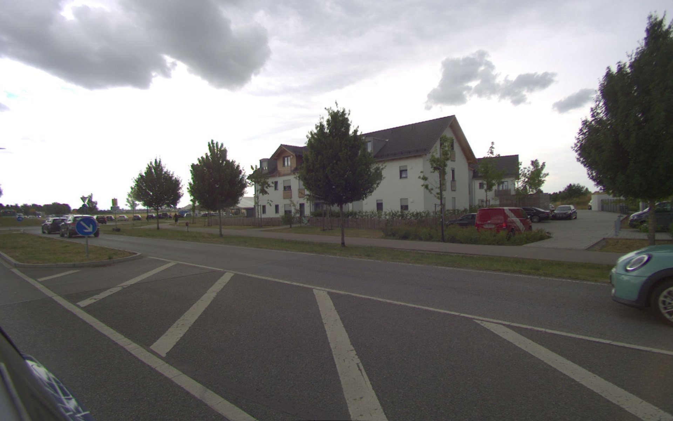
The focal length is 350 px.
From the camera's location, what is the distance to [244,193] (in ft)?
87.5

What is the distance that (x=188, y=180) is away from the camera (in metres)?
25.1

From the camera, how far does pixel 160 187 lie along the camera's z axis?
3319cm

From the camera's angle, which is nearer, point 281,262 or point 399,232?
point 281,262

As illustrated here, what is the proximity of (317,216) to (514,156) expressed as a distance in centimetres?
4616

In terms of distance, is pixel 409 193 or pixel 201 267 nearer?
pixel 201 267

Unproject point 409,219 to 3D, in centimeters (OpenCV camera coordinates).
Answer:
(601, 77, 2683)

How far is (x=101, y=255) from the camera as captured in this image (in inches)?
492

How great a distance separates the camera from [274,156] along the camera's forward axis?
4329 cm

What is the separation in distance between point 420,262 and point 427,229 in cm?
1270

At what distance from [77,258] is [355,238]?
15.8m

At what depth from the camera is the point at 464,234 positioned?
1879 centimetres

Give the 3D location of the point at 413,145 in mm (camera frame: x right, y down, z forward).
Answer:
(7496, -5649, 31902)

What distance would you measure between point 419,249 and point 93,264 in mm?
13249

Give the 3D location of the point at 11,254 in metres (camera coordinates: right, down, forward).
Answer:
(-12.12, 1.66, 13.26)

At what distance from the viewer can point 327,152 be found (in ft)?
54.2

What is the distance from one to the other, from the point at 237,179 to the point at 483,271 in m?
20.6

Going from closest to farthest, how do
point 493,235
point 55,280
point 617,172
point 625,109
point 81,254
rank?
point 55,280 → point 625,109 → point 617,172 → point 81,254 → point 493,235

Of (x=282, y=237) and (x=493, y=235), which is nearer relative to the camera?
(x=493, y=235)

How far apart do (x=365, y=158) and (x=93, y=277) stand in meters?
12.1

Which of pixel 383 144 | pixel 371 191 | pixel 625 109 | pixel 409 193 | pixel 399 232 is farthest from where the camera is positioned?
pixel 383 144

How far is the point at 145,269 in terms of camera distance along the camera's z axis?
9544 millimetres

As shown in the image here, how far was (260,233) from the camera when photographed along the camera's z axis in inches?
1184
